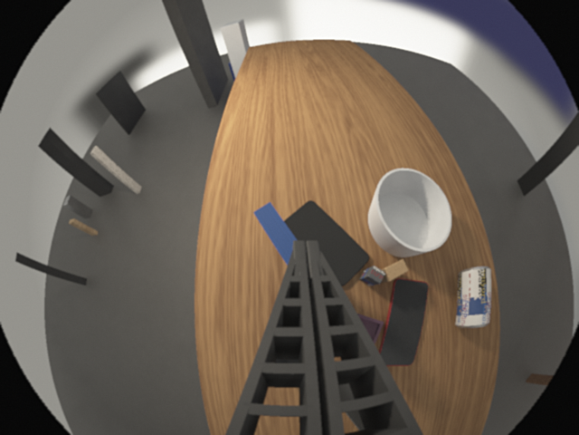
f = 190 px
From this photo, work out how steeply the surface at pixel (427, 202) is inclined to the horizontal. 84 degrees.
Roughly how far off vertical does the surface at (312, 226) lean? 90 degrees.
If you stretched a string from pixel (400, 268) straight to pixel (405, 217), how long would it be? 13 cm.
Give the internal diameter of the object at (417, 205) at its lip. 15 cm.
